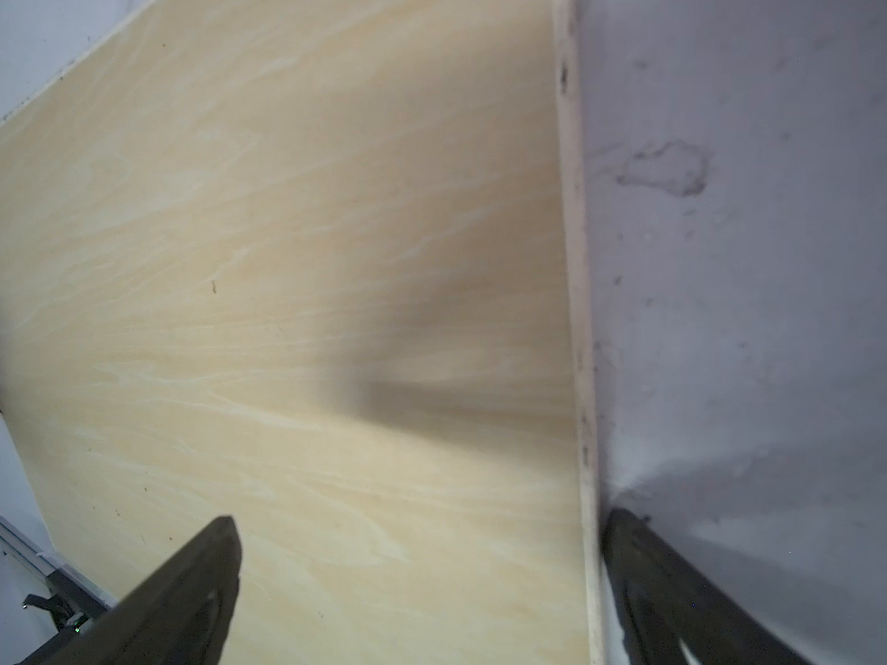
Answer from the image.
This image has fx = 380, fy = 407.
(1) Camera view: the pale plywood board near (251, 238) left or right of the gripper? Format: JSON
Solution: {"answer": "left"}
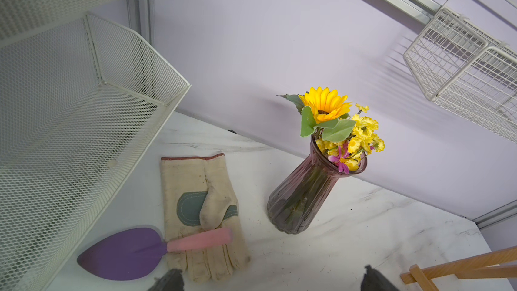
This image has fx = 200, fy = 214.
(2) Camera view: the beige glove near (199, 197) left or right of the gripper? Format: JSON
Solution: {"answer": "left"}
